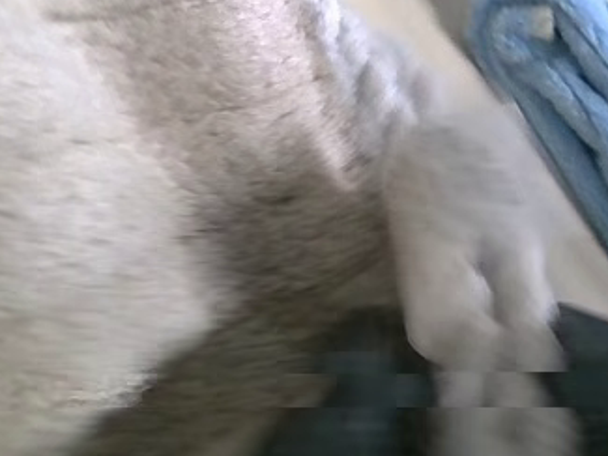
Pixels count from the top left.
Give me the direct distance from pixel (x=416, y=277) to pixel (x=294, y=228).
A) 1.0 inches B) 1.8 inches
Answer: A
Give me the direct distance from pixel (x=274, y=256) to pixel (x=118, y=313).
A) 1.0 inches B) 2.6 inches C) 1.6 inches
Answer: A
Give me the direct distance from pixel (x=463, y=234) to pixel (x=369, y=440).
A) 1.4 inches B) 0.4 inches C) 0.8 inches D) 0.2 inches
Answer: A
depth of pixel (x=294, y=228)
A) 6.7 inches B) 4.4 inches
Answer: B
Depth of pixel (x=274, y=256) from the viewer?
A) 7.8 inches B) 4.3 inches C) 14.1 inches D) 25.6 inches
Answer: B
farther from camera: pixel (x=369, y=440) than pixel (x=463, y=234)?
A) Yes B) No
Answer: B
